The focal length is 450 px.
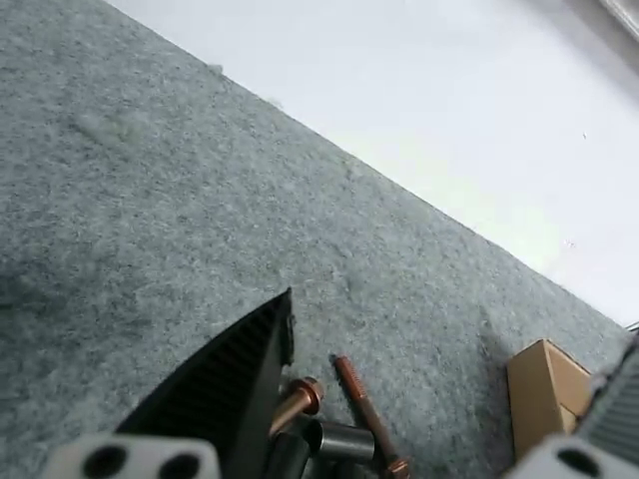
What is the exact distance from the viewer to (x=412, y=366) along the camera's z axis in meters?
0.31

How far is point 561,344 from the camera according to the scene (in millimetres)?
483

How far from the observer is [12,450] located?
0.15 meters

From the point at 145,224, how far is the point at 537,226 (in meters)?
0.46

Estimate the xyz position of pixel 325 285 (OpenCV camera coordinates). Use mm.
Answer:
(4, 33, 312)

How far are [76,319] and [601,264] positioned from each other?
23.78 inches

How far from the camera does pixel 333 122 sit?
0.46 metres

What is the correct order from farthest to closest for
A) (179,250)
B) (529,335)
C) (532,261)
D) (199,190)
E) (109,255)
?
(532,261) → (529,335) → (199,190) → (179,250) → (109,255)

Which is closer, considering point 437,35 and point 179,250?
point 179,250

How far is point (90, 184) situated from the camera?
0.812 ft

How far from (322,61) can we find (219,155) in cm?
15.1

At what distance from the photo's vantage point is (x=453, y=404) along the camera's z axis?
0.31m

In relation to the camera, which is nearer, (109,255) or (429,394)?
(109,255)

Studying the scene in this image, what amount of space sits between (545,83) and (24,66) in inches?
16.72

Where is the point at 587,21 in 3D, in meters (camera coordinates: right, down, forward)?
(0.234, -0.190, 0.392)

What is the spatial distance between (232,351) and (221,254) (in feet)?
0.56

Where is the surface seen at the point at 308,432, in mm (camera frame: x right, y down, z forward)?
(-6, 96, 224)

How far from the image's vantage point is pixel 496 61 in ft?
1.36

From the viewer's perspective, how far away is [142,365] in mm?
200

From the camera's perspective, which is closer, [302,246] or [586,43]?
[302,246]

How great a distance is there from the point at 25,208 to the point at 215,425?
186 mm

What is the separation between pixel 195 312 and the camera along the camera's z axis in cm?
23.4

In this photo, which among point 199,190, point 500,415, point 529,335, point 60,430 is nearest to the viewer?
point 60,430
